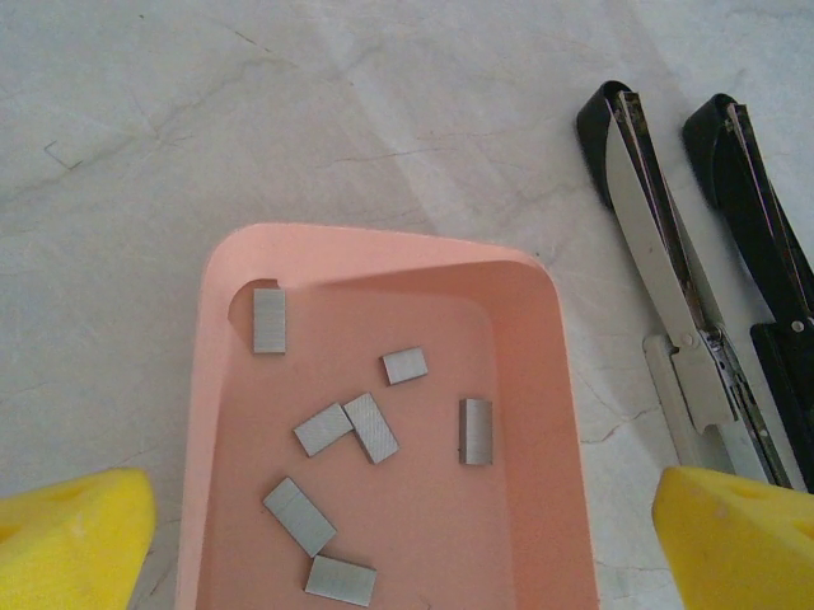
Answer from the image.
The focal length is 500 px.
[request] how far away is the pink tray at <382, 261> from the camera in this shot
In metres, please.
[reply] 0.194 metres
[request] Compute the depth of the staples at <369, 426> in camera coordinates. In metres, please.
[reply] 0.194 metres
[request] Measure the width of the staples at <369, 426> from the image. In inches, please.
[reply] 0.5 inches
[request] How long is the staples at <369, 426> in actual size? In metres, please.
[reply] 0.026 metres
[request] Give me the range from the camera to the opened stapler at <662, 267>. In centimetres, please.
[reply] 24.6 centimetres
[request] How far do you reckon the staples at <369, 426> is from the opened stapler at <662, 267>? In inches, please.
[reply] 6.5 inches
